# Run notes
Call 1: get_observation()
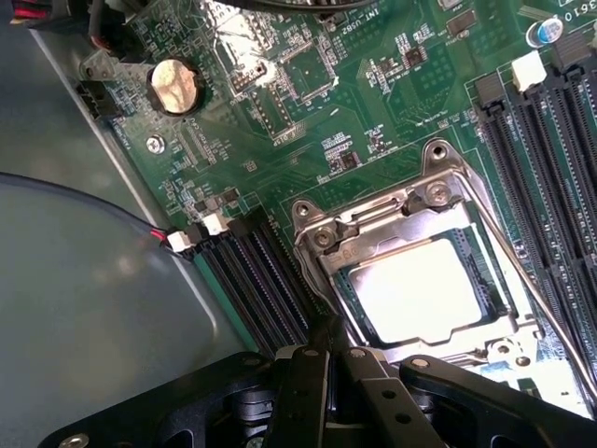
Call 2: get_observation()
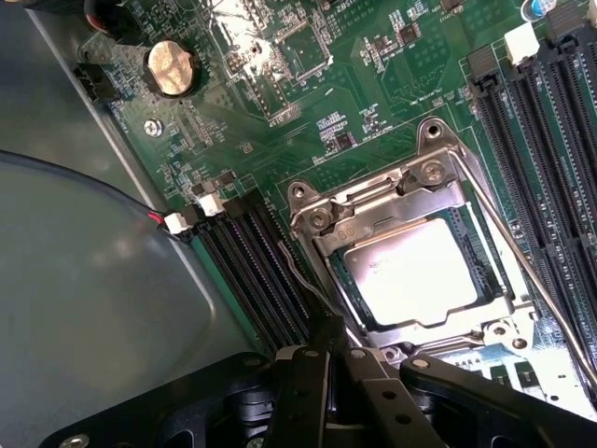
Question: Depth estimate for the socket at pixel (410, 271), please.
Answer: around 14.4 cm

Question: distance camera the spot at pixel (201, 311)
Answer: around 17.6 cm

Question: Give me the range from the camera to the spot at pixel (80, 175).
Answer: around 14.2 cm

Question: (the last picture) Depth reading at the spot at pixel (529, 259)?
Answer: around 13.5 cm

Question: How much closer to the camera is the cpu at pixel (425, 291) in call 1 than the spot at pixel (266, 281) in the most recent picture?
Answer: 2.8 cm

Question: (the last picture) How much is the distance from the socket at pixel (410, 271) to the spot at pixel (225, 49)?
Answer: around 11.2 cm

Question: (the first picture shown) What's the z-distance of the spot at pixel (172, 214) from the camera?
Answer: around 17.3 cm

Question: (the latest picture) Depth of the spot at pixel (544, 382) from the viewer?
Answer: around 15.5 cm

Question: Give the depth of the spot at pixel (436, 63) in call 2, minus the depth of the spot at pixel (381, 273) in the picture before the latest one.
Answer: -2.4 cm

